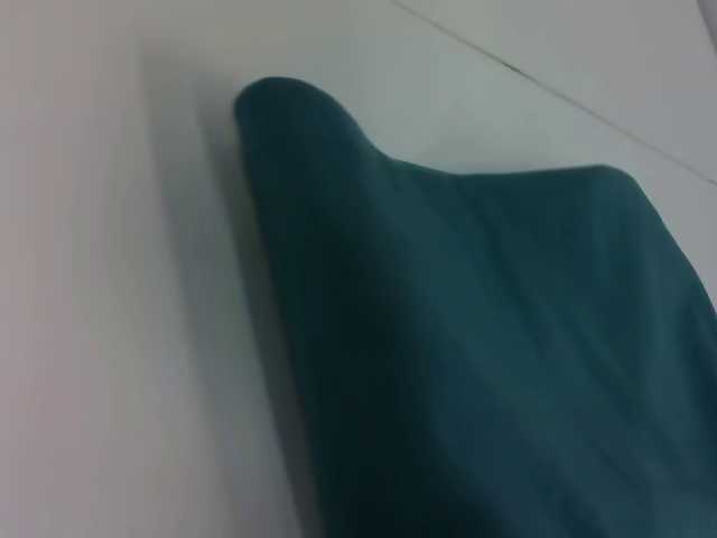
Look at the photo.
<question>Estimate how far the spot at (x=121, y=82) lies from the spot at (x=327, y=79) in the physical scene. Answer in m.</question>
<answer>Around 0.093 metres.</answer>
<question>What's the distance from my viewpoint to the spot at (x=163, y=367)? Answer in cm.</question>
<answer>18.1 centimetres, roughly.</answer>
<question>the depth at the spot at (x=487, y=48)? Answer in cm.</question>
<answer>The spot at (x=487, y=48) sits about 38.6 centimetres away.</answer>
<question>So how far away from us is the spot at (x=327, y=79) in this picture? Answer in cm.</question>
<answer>27.6 centimetres, roughly.</answer>
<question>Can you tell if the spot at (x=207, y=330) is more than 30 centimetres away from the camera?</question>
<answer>No.</answer>
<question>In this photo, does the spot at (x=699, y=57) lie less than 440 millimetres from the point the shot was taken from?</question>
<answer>No.</answer>
